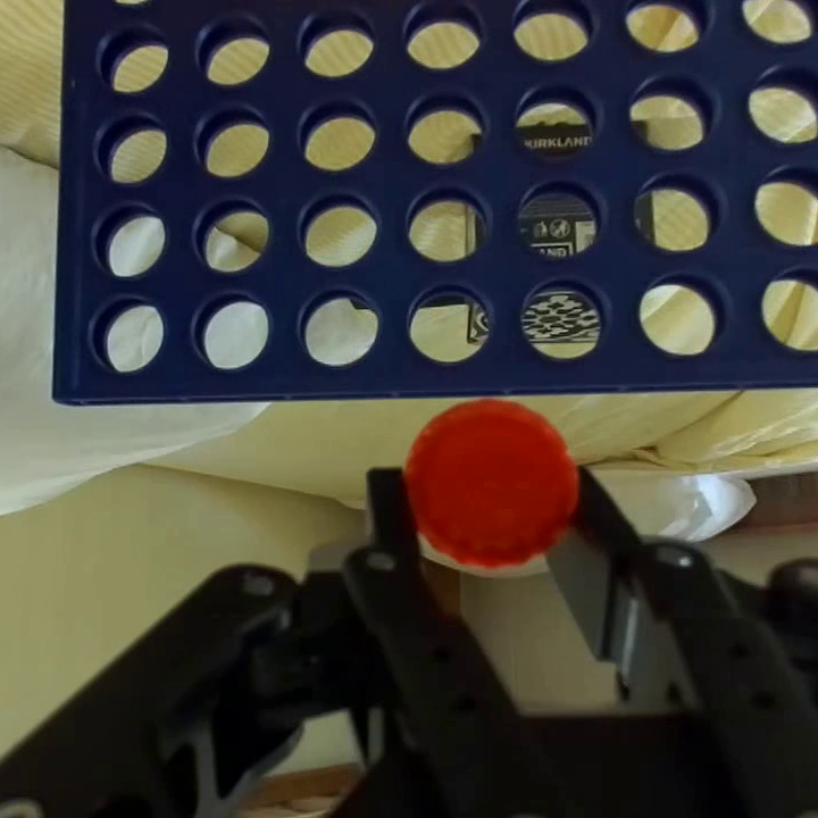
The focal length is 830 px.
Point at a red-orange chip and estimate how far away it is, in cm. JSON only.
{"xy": [489, 464], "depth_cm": 15.2}
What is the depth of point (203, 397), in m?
0.27
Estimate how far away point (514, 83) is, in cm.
26.3
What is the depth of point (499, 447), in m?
0.15
